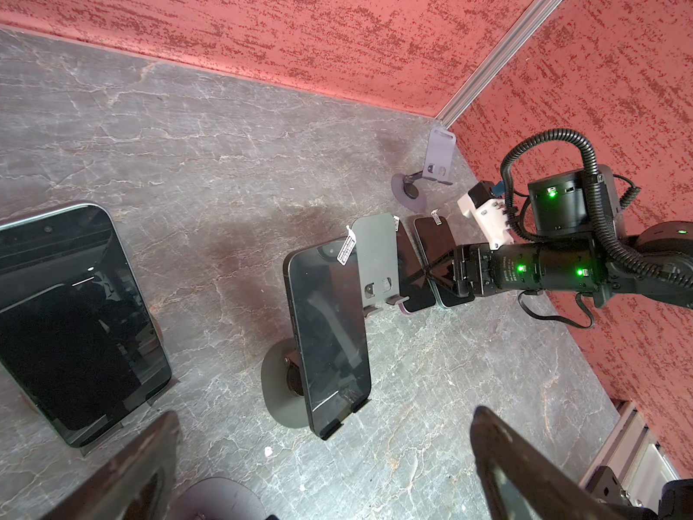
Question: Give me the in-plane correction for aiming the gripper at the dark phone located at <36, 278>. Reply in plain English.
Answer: 14.8 centimetres left and 1.1 centimetres up in the end effector's frame.

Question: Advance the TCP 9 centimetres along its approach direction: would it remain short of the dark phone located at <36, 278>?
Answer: No.

